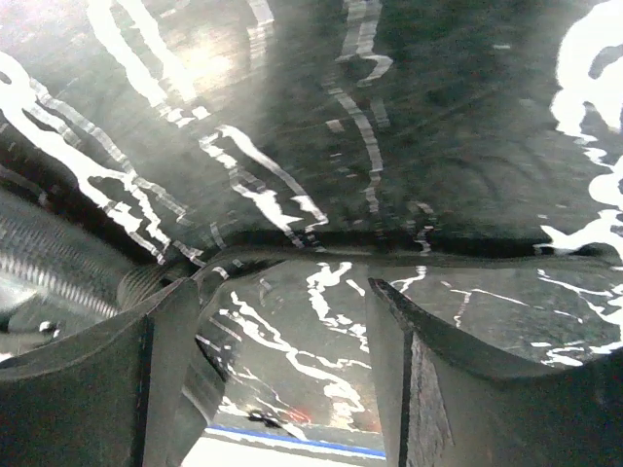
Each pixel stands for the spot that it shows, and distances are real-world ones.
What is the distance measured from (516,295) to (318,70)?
0.329ft

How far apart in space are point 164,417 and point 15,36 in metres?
0.107

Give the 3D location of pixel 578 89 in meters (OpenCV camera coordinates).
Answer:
(0.054, -0.029, 0.086)

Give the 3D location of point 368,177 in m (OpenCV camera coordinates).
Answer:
(0.016, -0.015, 0.117)

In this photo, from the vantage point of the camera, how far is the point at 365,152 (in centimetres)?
11.1

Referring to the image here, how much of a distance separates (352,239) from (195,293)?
5.7cm

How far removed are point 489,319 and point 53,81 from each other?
0.163m

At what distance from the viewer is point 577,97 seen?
0.087 meters

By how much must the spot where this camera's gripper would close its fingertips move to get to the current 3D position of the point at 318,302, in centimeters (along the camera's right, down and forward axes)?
(1.5, 1.0, 2.9)

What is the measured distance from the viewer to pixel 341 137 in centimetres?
10.9

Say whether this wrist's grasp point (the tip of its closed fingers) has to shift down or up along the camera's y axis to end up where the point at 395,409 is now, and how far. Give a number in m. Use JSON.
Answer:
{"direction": "down", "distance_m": 0.023}

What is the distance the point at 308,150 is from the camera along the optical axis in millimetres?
115

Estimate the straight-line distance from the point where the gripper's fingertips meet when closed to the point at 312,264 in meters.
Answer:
0.017

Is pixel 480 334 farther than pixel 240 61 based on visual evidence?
Yes

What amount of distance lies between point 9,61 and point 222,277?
10.4 centimetres

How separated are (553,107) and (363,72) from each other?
4.1cm

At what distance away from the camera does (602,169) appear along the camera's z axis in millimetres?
99

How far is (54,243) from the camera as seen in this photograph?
0.146 metres

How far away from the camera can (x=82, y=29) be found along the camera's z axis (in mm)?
101

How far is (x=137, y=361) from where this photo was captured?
91 millimetres

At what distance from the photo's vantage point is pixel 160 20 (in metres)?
0.095

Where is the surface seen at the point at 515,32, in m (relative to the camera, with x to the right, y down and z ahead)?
(0.038, -0.038, 0.080)

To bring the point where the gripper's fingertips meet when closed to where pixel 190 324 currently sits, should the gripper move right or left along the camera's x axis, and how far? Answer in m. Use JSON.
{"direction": "left", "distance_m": 0.028}

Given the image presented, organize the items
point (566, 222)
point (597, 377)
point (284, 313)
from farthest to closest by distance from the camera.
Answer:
point (284, 313) → point (566, 222) → point (597, 377)

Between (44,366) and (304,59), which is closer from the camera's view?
(44,366)

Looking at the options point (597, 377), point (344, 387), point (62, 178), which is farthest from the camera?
point (344, 387)

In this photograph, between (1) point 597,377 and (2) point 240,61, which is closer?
(1) point 597,377
